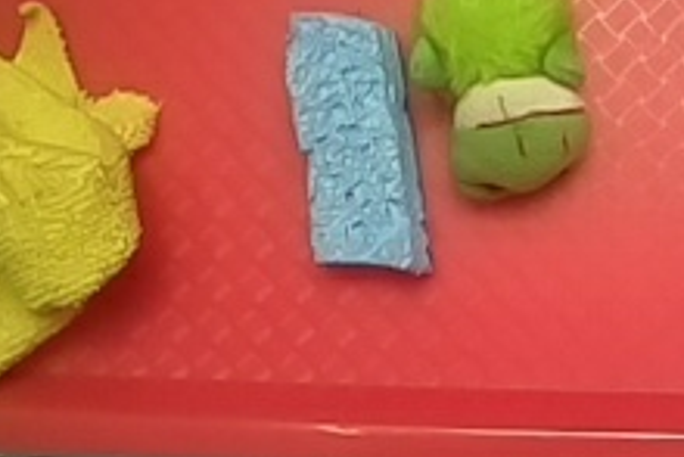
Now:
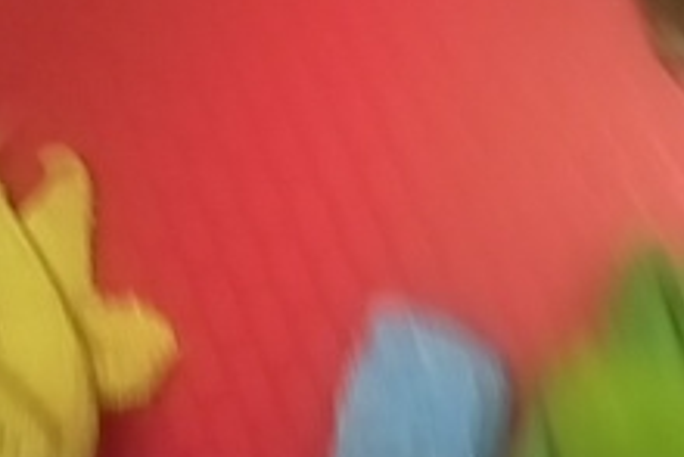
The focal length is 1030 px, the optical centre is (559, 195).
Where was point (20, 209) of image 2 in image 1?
[8, 55]
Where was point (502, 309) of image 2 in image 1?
[377, 3]
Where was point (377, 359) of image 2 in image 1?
[302, 45]
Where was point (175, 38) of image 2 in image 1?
out of view
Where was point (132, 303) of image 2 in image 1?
[115, 91]
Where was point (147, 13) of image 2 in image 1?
out of view
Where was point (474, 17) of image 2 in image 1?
out of view
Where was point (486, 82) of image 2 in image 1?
out of view
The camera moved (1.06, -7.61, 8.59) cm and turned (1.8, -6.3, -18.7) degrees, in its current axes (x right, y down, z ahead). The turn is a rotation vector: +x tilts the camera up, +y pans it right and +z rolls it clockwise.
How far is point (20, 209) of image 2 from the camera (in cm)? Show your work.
In image 1: (8, 55)
Lens distortion: too large to triangulate
Estimated depth ≈ 21.7 cm
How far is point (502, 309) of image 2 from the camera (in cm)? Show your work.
In image 1: (377, 3)
Lens distortion: small
Without the rotation = (377, 3) rotated by (-1.8, 6.3, 18.7) degrees = (555, 8)
Parallax in y = 8 - 309 = -301 px
Pixels from centre = 8 - 195 = -187 px
Depth = (focal length · move down - pixels from centre · move ahead) / parallax = (1030 · (-7.61) - (-187) · 8.59) / (-301) = (-7838.3 - (-1606.33)) / (-301) = -6231.97 / (-301) = 20.7 cm
